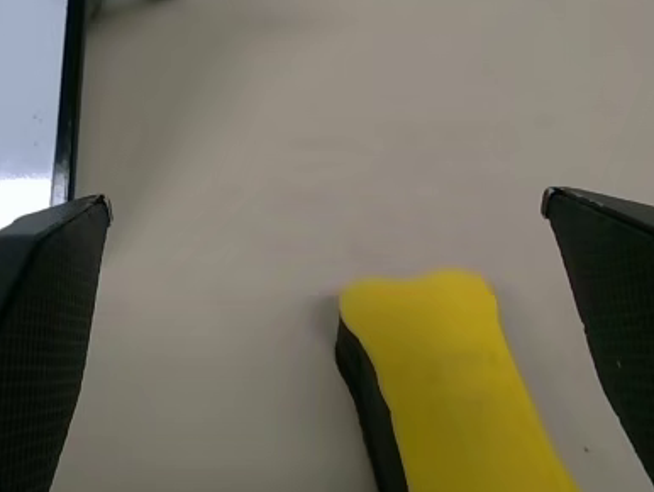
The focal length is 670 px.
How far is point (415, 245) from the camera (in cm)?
20.7
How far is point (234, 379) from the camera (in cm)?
17.3
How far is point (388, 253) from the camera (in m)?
0.20
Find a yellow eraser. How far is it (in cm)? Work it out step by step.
Location: (458, 413)
Edges: (367, 446), (532, 403)
Size in the image = sqrt((532 - 367)^2 + (446 - 403)^2) = 171 px
Actual size: about 3.9 cm
Depth = focal length * actual size / size in the image = 670 * 3.9 / 171 = 15.3 cm
